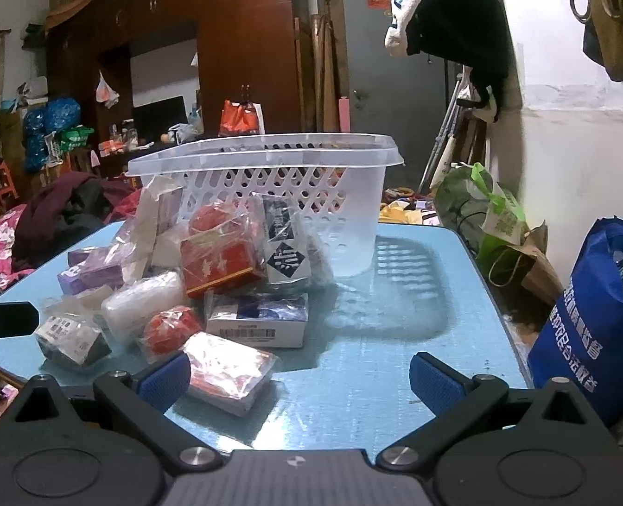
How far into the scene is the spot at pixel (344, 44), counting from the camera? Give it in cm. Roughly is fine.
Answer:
235
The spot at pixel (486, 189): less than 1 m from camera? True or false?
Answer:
true
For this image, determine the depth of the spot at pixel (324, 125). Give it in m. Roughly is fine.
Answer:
2.60
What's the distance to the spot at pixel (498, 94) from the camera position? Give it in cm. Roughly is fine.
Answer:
112
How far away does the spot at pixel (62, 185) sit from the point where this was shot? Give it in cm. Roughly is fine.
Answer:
109
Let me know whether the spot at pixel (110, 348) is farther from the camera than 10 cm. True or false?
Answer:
true
